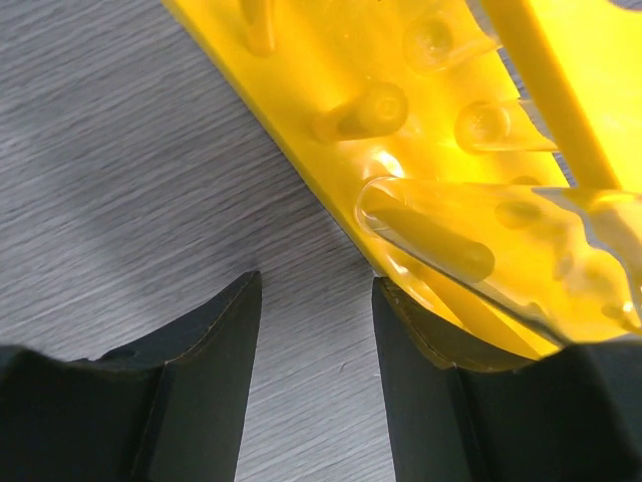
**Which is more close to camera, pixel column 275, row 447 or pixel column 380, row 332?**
Pixel column 380, row 332.

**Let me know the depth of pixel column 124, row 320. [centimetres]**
Roughly 15.0cm from the viewpoint.

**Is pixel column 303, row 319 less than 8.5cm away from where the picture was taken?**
No.

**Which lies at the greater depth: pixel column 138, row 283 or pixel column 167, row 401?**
Pixel column 138, row 283 is further.

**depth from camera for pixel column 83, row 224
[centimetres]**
The camera is 14.0cm from pixel column 83, row 224.

